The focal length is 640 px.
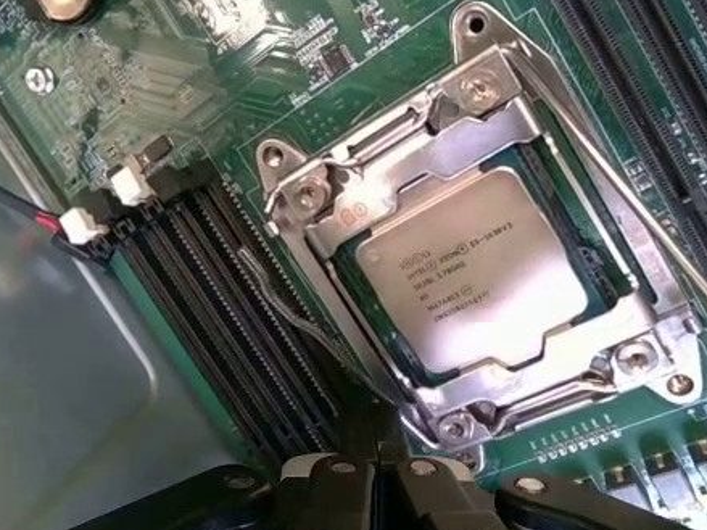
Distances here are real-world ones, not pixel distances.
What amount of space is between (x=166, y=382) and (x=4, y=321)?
0.051 meters

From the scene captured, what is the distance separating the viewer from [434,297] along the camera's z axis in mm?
152

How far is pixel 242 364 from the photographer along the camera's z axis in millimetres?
179

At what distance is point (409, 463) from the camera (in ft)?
0.388

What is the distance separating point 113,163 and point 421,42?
90mm

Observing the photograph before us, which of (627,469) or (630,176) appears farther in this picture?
(627,469)

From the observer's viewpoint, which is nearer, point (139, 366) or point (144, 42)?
point (144, 42)

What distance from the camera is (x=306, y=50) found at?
0.148m

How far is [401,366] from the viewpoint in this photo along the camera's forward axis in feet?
0.540

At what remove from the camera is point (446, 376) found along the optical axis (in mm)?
160

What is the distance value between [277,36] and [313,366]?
0.087 m

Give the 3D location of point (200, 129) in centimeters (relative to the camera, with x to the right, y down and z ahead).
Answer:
(-4.0, -3.5, 16.2)

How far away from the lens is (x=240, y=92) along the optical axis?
0.156 m

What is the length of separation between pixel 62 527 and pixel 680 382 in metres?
0.146

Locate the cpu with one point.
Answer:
[467, 274]

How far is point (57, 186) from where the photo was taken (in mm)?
179

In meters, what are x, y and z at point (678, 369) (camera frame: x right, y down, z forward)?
(0.074, 0.024, 0.149)
